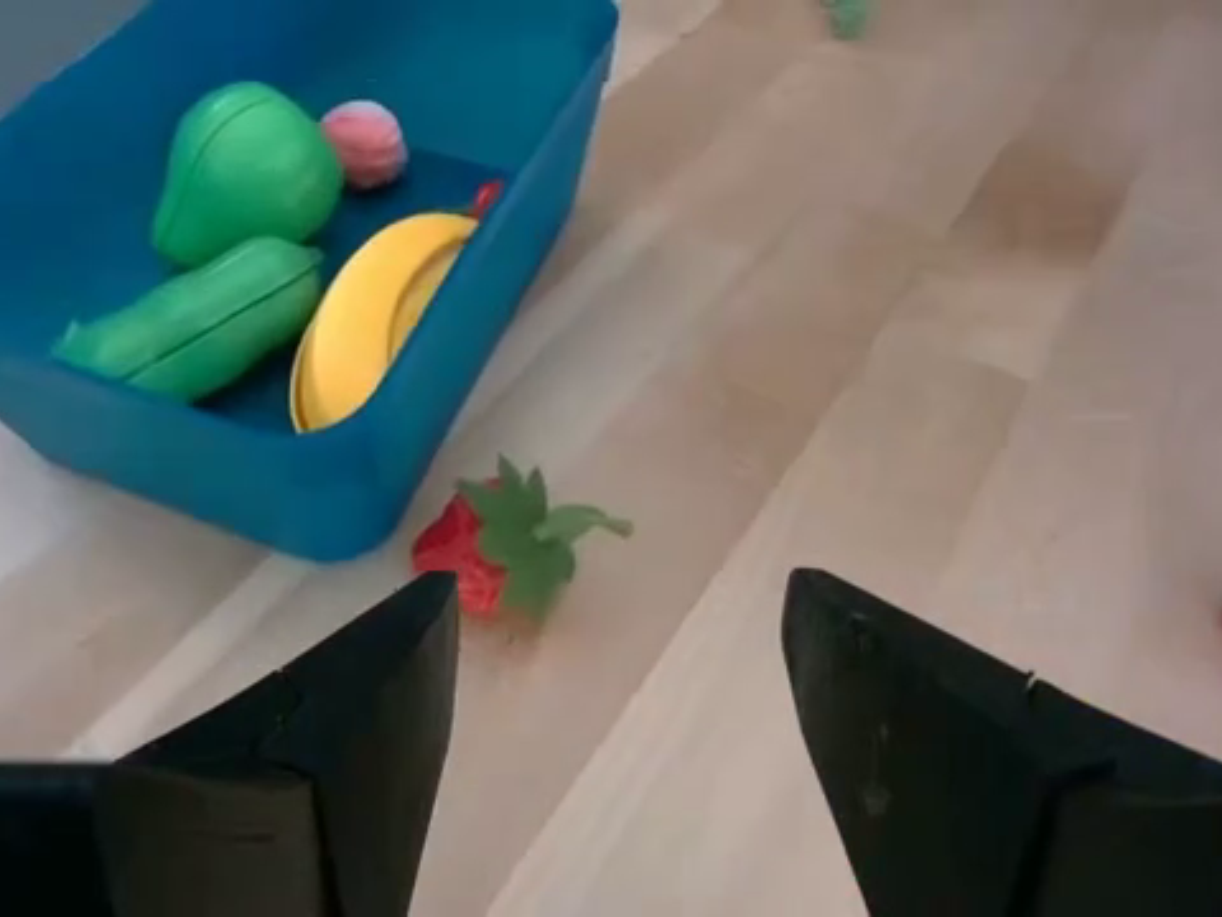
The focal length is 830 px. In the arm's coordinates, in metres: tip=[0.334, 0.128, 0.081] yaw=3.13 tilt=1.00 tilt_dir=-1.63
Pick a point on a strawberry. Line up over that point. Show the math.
Strawberry: pixel (500, 538)
Where the gripper would land: (543, 796)
Error right in the image ≈ -0.013 m
Error up in the image ≈ 0.047 m
Image right, in the arm's axes = (cos(yaw), sin(yaw)) = (cos(3.13), sin(3.13)) = (-1.000, 0.012)
Image up, in the arm's axes = (-sin(yaw), cos(yaw)) = (-0.012, -1.000)
Move = error right × image right + error up × image up = -0.013 × (-1.000, 0.012) + 0.047 × (-0.012, -1.000) = (0.012, -0.047) m
New position = tip + move = (0.334, 0.128) + (0.012, -0.047) = (0.346, 0.081) m
Distance to move = √(0.012² + (-0.047)²) = 0.049 m
Lined up before the move (within 0.02 m)? 0.049 ≥ 0.02, so no
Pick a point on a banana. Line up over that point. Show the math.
Banana: pixel (393, 276)
Where the gripper would land: (543, 796)
Error right in the image ≈ -0.042 m
Error up in the image ≈ 0.123 m
Image right, in the arm's axes = (cos(yaw), sin(yaw)) = (cos(3.13), sin(3.13)) = (-1.000, 0.012)
Image up, in the arm's axes = (-sin(yaw), cos(yaw)) = (-0.012, -1.000)
Move = error right × image right + error up × image up = -0.042 × (-1.000, 0.012) + 0.123 × (-0.012, -1.000) = (0.041, -0.124) m
New position = tip + move = (0.334, 0.128) + (0.041, -0.124) = (0.375, 0.004) m
Distance to move = √(0.041² + (-0.124)²) = 0.131 m
Lined up before the move (within 0.02 m)? 0.131 ≥ 0.02, so no
